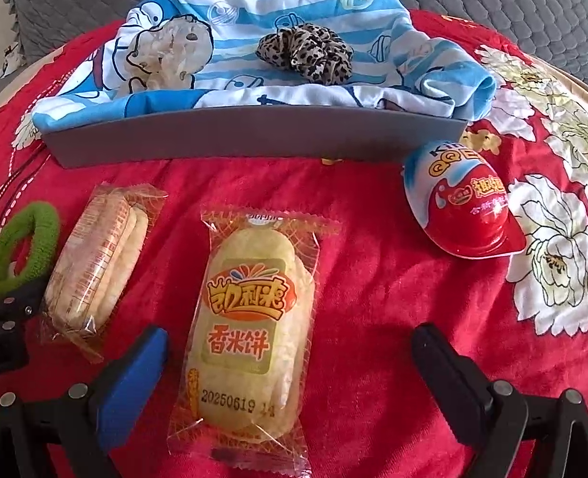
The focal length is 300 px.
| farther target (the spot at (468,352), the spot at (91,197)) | The spot at (91,197) |
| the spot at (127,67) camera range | 17.2 centimetres |
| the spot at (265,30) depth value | 26.6 centimetres |
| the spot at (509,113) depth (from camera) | 18.7 centimetres |
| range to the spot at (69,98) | 15.2 centimetres |
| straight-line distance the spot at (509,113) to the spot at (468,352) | 21.0 centimetres |
